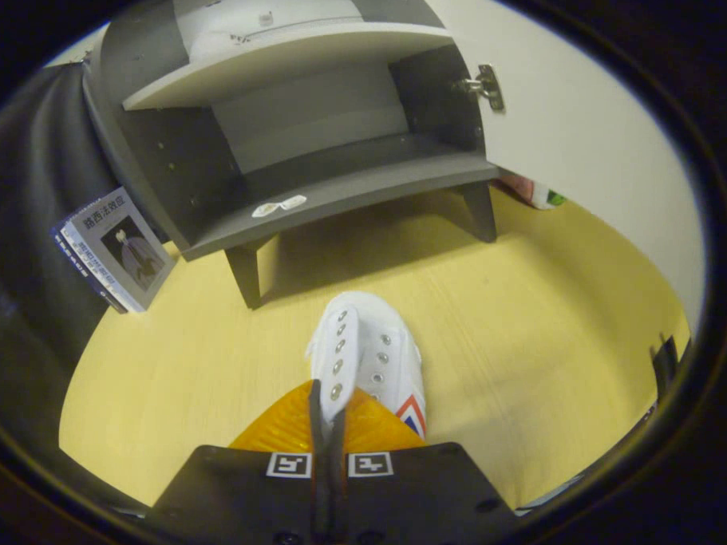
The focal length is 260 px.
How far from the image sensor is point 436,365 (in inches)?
8.13

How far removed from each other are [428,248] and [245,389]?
0.938 ft

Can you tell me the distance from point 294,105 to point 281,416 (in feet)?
1.631

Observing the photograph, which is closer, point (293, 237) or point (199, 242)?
point (199, 242)

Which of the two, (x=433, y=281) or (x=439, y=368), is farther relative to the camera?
(x=433, y=281)

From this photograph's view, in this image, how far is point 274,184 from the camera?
0.294 meters

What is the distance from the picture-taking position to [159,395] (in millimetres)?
210

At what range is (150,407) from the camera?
195 mm

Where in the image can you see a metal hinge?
[487,85]

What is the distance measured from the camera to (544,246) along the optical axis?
29.2cm

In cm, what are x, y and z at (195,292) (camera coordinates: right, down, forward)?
(-27.1, 3.6, 36.0)

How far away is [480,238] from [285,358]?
0.292 m

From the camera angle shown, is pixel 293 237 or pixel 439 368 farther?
pixel 293 237

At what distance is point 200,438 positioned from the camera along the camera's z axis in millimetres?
169

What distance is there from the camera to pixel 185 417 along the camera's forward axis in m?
0.189

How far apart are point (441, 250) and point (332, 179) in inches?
6.53

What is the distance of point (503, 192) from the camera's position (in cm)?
41.6

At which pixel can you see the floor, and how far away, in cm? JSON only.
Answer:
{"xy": [531, 318], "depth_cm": 22.0}

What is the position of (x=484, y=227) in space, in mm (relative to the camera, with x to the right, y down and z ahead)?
(157, -67, 307)

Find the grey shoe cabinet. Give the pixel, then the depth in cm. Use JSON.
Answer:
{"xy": [323, 191], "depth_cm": 23.5}

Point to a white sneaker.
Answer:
[370, 351]
